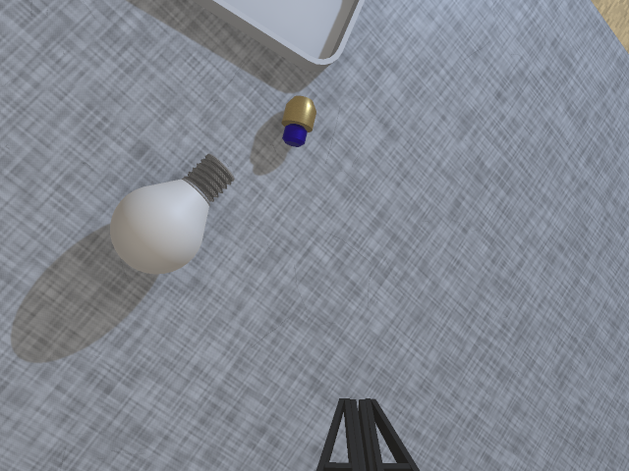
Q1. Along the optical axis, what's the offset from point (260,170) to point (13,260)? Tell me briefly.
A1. Around -6.4 centimeters, I think.

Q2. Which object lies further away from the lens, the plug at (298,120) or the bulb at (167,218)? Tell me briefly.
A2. The plug, by depth.

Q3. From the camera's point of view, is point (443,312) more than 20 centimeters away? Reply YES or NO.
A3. YES

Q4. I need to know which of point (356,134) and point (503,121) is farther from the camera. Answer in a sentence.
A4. That would be point (503,121).

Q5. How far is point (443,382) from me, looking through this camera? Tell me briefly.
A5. Roughly 42.5 centimeters.

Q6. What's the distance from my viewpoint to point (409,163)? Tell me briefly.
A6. Roughly 41.2 centimeters from the viewpoint.

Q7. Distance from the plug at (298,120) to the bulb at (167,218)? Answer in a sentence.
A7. It comes to 12.6 centimeters.

